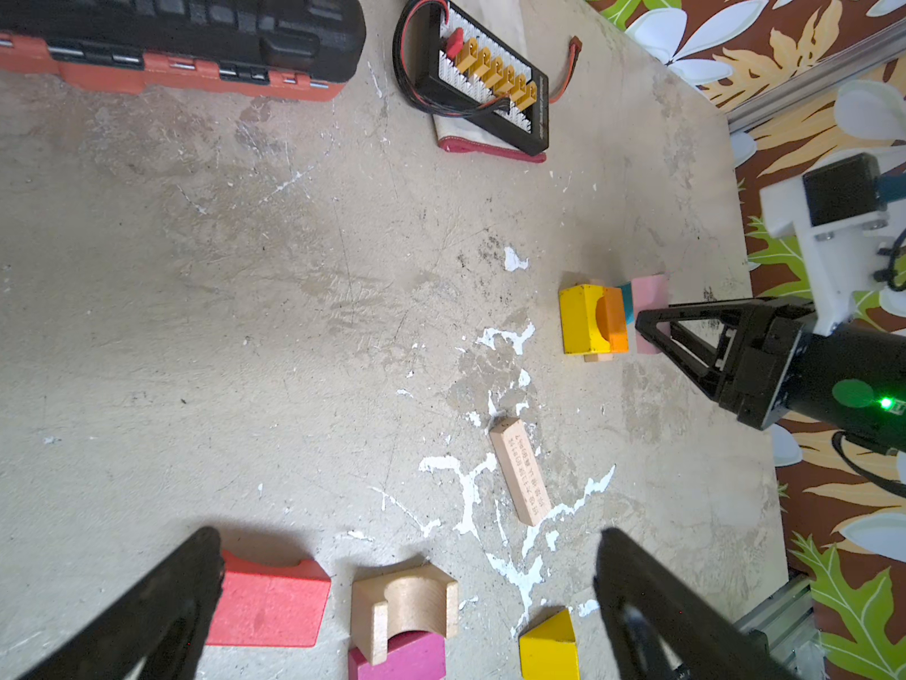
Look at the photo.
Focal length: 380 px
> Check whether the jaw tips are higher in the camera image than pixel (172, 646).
yes
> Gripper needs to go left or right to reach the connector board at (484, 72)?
right
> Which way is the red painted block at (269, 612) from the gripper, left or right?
left
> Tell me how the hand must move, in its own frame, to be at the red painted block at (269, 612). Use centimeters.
left by 6.5; down by 10.6; forward by 4.8
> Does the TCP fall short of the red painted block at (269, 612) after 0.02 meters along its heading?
yes
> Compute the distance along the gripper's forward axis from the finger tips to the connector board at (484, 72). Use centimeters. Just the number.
29.4
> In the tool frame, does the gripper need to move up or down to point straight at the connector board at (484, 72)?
up
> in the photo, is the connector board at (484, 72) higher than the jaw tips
yes
